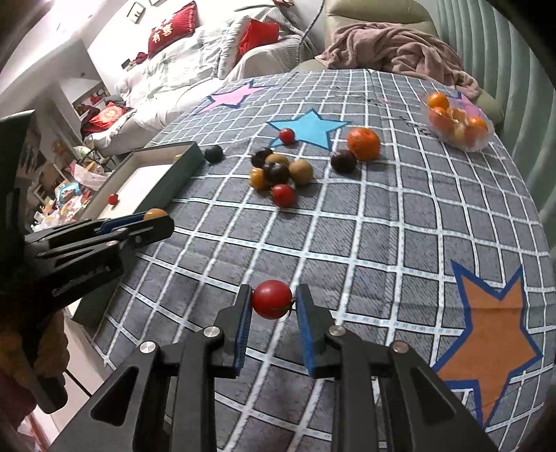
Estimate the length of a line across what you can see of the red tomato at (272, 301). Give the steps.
Real span ≈ 2.3 cm
Endpoints: (272, 279), (272, 320)
Span in the image = 320 - 279 = 41 px
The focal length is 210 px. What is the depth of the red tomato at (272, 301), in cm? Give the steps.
Depth = focal length * real span / span in the image = 210 * 2.3 / 41 = 11.8 cm
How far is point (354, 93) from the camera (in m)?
0.332
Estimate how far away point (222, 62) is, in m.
0.907
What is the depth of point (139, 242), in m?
0.128
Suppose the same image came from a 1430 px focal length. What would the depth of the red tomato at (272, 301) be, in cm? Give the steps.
Depth = focal length * real span / span in the image = 1430 * 2.3 / 41 = 80.2 cm
